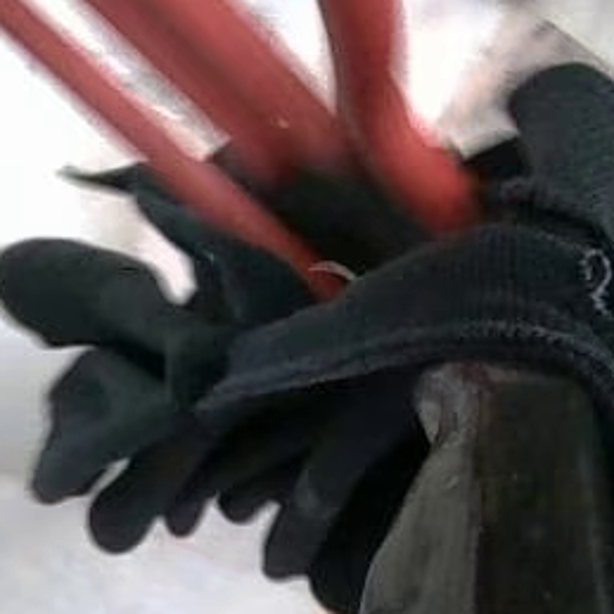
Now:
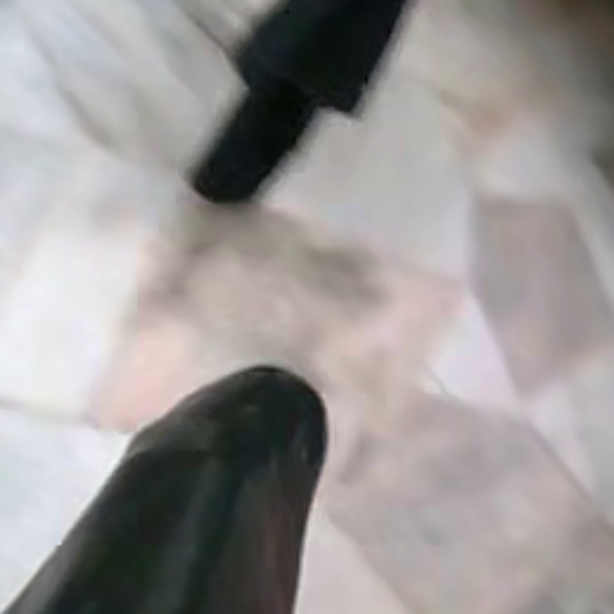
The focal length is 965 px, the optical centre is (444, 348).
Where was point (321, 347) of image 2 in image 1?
hidden
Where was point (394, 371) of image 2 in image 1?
out of view
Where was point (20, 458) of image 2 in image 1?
hidden
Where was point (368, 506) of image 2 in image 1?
hidden
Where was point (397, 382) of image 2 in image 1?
out of view
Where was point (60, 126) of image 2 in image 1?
out of view
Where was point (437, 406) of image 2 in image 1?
out of view
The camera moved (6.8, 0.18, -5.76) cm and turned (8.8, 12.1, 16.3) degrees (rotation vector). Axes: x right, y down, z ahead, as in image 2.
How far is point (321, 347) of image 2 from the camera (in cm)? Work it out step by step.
Same point in image 1: hidden, so can't triangulate
Estimated depth ≈ 107.4 cm
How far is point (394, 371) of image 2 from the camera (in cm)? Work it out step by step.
Same point in image 1: out of view, so can't triangulate
Estimated depth ≈ 112.4 cm
